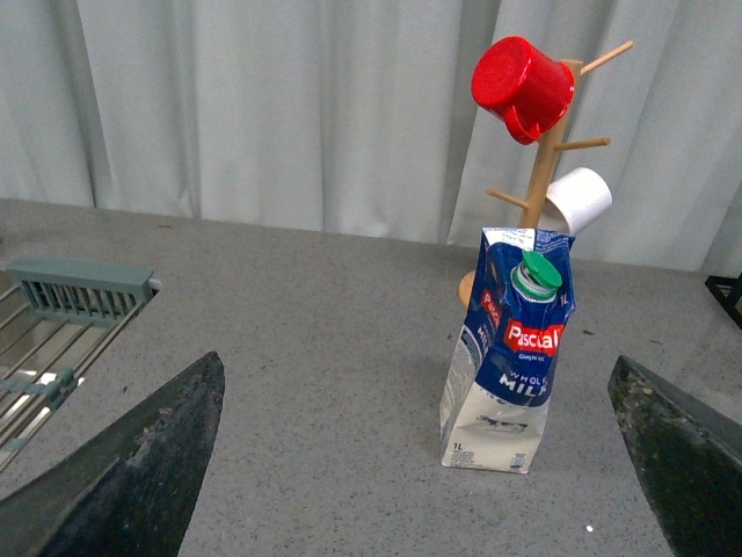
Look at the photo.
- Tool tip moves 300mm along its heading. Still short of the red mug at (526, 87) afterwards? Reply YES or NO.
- YES
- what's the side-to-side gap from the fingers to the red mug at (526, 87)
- 126mm right
